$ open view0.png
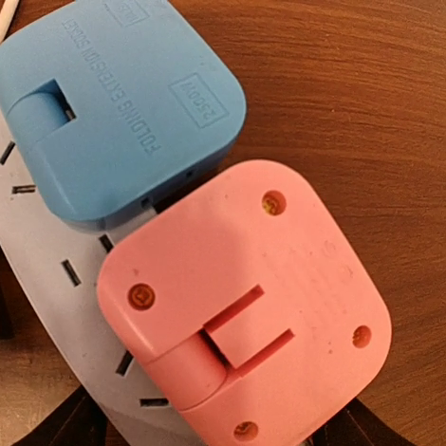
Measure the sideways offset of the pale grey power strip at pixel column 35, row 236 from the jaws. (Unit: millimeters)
47 left
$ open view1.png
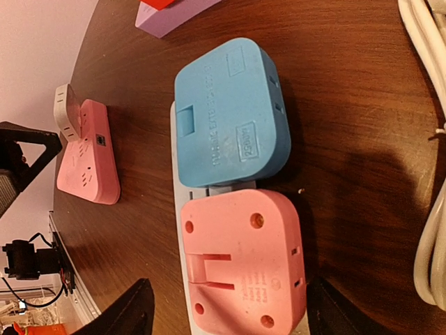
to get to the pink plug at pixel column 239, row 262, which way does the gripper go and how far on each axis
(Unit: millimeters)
4 right, 18 up and 2 forward
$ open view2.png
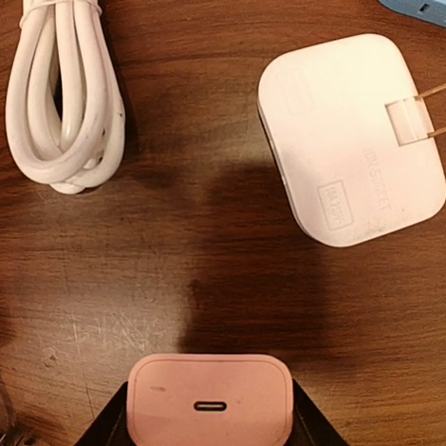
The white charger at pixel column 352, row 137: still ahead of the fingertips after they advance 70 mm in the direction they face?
nope
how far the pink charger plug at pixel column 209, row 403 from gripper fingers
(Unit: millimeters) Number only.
22
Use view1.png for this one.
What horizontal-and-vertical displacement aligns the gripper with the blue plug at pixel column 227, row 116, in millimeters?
2 left and 67 up
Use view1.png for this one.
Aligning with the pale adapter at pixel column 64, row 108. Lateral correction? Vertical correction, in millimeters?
183 left and 59 up
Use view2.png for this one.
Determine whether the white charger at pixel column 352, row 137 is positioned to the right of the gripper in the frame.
yep
